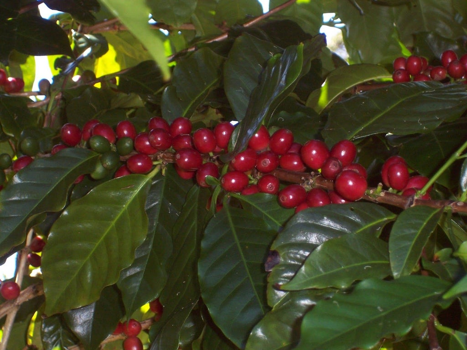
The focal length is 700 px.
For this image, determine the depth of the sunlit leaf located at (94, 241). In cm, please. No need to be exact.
35 centimetres.
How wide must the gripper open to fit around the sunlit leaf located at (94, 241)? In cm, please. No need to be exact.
4 centimetres.
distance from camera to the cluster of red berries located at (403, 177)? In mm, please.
313 millimetres.
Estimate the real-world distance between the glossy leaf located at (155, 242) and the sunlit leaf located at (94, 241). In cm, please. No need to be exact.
3 centimetres.
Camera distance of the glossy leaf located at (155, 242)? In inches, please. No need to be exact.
14 inches.
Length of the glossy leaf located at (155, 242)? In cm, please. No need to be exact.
8 centimetres.
